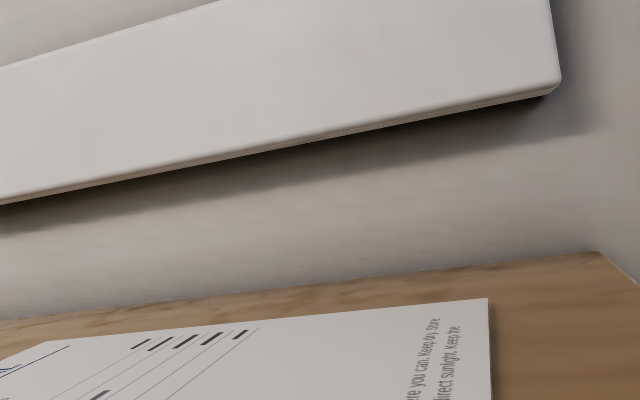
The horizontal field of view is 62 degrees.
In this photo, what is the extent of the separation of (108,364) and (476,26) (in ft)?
0.687

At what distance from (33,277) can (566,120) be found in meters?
0.352

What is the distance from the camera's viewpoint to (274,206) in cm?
31.5

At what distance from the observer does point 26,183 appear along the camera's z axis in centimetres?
32.3

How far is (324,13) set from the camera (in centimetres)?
26.1

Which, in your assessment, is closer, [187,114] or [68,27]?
[187,114]

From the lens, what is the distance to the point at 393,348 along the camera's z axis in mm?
161

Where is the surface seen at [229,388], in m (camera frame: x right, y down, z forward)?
(-0.026, 0.054, 0.152)

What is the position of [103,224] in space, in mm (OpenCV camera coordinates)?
(-142, 16, 351)

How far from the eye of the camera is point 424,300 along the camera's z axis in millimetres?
224

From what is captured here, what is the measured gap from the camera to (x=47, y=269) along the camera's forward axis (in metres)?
0.367

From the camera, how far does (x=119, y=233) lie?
0.348 m

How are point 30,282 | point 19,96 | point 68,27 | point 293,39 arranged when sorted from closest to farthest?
point 293,39, point 19,96, point 68,27, point 30,282

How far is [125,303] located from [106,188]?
7.6 centimetres

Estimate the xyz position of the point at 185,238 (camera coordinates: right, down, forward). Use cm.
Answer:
(-8.4, 2.4, 33.4)

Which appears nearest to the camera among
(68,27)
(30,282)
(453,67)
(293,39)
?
(453,67)

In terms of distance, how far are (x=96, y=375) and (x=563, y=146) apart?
23.3 cm

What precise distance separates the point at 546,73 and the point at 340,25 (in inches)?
3.84

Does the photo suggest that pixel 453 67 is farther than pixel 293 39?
No

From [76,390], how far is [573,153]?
0.241 meters

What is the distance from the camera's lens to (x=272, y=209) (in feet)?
1.034

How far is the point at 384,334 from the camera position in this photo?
17.7 cm

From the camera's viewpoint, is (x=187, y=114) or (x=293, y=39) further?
(x=187, y=114)
